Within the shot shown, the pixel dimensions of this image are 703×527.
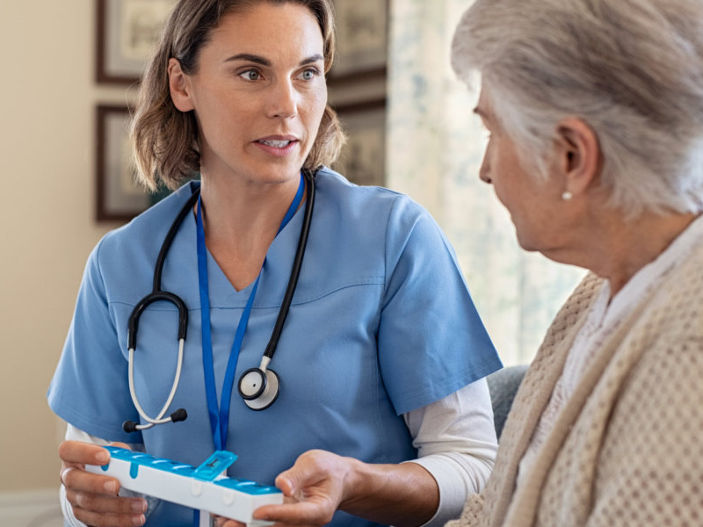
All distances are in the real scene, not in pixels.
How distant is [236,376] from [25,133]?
2542mm

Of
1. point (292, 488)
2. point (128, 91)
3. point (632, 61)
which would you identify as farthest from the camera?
point (128, 91)

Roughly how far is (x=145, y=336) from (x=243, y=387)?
6.9 inches

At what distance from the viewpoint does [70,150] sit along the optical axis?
152 inches

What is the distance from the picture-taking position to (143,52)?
12.9 ft

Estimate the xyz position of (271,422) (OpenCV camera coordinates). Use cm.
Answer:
(-10, 21, 149)

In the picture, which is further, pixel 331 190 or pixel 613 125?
pixel 331 190

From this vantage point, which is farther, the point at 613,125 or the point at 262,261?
the point at 262,261

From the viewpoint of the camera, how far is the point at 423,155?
3.13m

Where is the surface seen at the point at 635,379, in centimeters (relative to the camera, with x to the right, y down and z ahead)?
(22, 9, 90)

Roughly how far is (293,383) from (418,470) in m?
0.19

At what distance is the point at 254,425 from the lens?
1.49 metres

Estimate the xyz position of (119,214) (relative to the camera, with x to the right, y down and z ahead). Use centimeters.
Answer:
(-79, -17, 392)

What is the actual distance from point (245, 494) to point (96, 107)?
287 cm

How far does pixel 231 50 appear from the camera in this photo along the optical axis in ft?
4.98

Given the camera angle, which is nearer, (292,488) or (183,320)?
(292,488)

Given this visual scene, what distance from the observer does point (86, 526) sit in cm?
151

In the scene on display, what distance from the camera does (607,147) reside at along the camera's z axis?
0.95m

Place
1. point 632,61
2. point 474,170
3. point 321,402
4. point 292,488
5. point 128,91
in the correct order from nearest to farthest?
1. point 632,61
2. point 292,488
3. point 321,402
4. point 474,170
5. point 128,91

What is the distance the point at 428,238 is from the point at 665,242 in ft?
1.98

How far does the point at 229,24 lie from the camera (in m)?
1.52

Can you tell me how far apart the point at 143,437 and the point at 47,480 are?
2.47m

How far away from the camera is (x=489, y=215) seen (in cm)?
292
